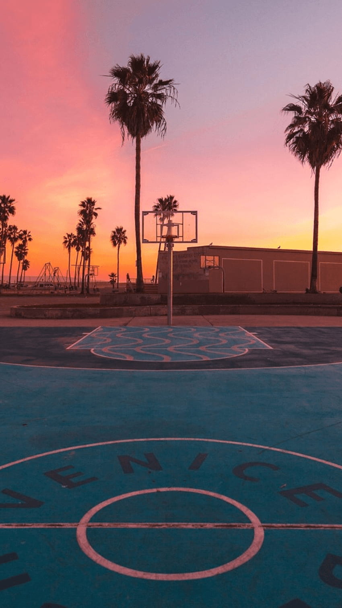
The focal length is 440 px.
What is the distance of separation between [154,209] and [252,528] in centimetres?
7572

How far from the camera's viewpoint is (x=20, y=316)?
27.2 m

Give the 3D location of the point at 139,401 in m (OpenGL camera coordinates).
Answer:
(-0.58, -1.81, -8.21)

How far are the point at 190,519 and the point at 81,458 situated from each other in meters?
1.96

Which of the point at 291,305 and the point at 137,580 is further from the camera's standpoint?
the point at 291,305

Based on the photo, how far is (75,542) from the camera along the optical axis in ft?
11.9

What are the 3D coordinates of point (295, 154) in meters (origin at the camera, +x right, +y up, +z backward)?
(10.16, 12.19, -36.06)

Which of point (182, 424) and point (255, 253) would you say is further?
point (255, 253)

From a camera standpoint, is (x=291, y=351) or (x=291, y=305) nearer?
(x=291, y=351)

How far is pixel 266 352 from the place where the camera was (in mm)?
14484

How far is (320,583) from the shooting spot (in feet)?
10.3

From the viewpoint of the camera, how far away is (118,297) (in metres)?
31.2

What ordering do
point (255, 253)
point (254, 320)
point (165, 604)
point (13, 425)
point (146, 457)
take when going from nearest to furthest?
point (165, 604), point (146, 457), point (13, 425), point (254, 320), point (255, 253)

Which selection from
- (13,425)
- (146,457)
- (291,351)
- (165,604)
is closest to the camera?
(165,604)

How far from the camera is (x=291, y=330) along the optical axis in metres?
20.9

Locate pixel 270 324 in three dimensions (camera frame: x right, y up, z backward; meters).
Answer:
(5.32, -1.10, -23.59)

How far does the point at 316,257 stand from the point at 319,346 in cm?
2163

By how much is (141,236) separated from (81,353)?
2110cm

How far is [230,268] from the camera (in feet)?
166

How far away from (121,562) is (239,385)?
669 centimetres

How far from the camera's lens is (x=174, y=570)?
129 inches

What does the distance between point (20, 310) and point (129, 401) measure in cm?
2075

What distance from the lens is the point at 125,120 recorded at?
33.2 m
